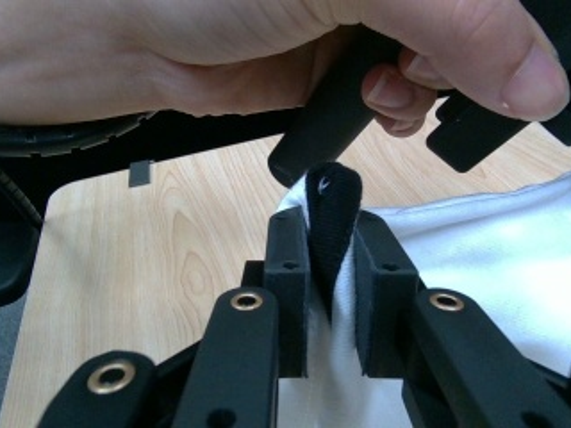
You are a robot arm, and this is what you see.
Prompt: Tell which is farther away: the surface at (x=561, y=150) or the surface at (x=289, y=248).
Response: surface at (x=561, y=150)

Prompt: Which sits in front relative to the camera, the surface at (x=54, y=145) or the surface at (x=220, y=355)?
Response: surface at (x=220, y=355)

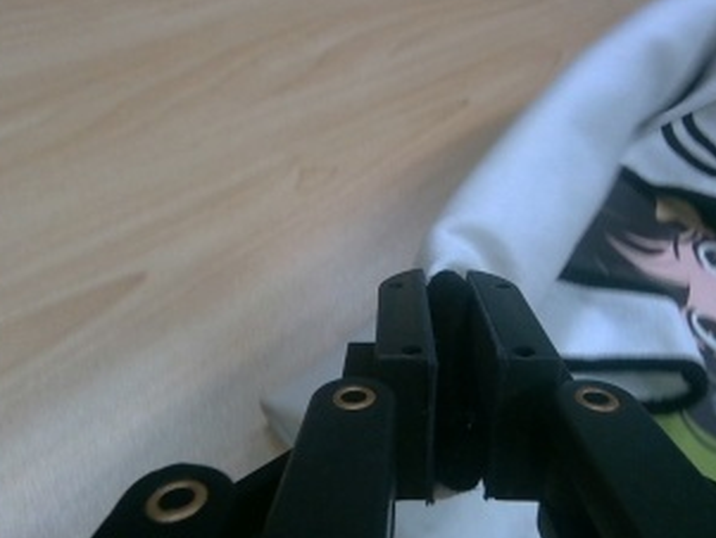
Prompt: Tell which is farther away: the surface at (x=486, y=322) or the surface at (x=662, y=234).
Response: surface at (x=662, y=234)

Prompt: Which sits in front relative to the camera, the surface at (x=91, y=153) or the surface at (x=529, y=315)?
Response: surface at (x=529, y=315)

